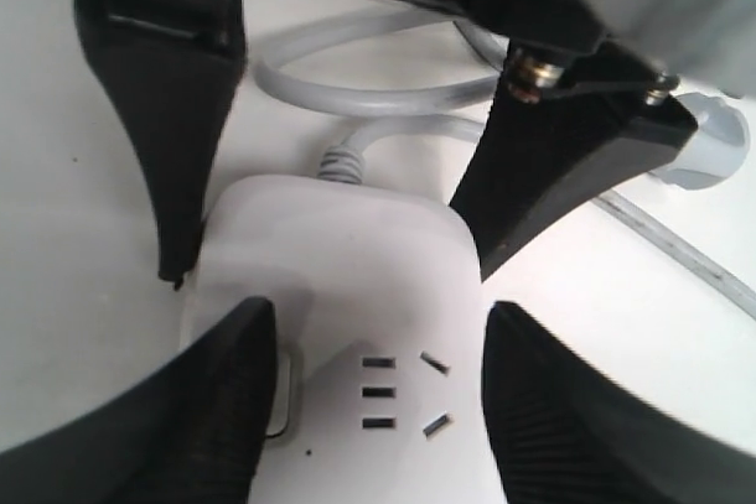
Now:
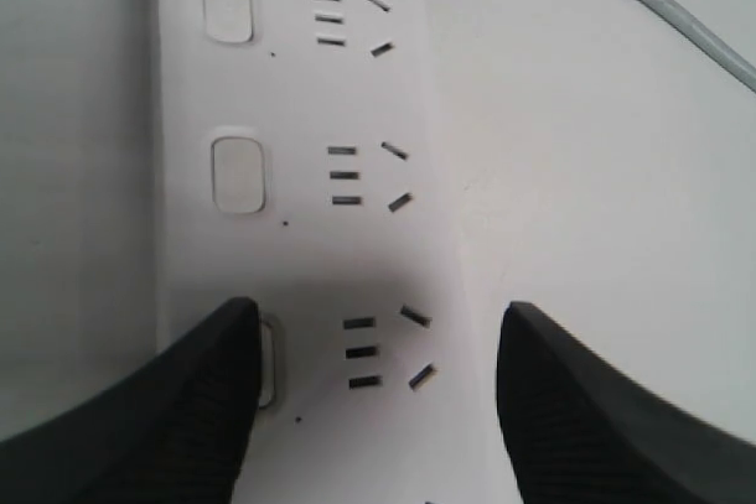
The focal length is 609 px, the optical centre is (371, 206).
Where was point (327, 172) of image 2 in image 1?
out of view
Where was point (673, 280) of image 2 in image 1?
out of view
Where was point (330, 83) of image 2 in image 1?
[373, 482]
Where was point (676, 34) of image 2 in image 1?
[754, 322]
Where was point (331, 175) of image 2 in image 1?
out of view
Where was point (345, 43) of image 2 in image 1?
[394, 424]
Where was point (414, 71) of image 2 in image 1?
[472, 451]
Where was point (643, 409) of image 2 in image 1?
on the gripper
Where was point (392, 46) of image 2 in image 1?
[448, 420]
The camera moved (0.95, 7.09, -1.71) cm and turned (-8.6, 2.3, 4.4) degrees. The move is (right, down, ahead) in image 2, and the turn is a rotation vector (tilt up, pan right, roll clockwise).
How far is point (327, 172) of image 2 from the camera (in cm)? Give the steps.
Same point in image 1: out of view, so can't triangulate
Depth ≈ 15.1 cm
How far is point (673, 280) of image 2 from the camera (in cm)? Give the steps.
Same point in image 1: out of view, so can't triangulate
Depth ≈ 23.1 cm
